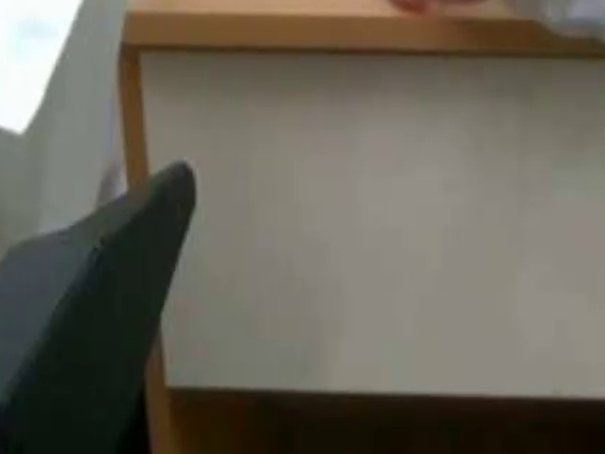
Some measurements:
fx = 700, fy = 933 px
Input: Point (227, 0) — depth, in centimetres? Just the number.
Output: 37.5
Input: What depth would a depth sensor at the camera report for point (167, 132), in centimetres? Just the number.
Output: 37.2
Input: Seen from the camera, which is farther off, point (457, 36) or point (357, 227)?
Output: point (357, 227)
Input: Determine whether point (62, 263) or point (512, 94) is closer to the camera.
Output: point (62, 263)
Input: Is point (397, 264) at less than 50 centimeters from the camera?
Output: yes
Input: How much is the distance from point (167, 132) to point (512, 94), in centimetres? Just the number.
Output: 17.6
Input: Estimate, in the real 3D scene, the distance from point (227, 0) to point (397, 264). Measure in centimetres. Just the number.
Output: 13.8
